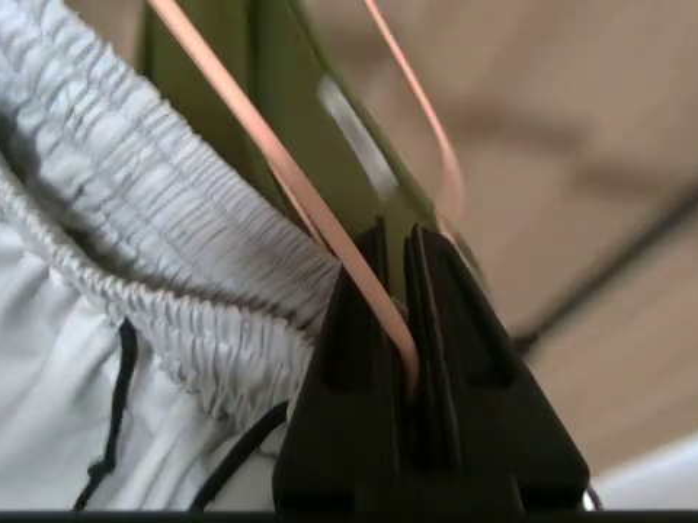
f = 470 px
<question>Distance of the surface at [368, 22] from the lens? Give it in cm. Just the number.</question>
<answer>50.2</answer>
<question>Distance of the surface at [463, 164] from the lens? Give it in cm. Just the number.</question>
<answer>63.0</answer>
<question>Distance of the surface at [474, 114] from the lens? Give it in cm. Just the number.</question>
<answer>57.5</answer>
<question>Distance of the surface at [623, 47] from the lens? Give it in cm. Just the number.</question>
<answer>49.5</answer>
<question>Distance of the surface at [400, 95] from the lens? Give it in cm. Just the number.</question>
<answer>56.4</answer>
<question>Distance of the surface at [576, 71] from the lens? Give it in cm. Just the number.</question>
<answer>51.9</answer>
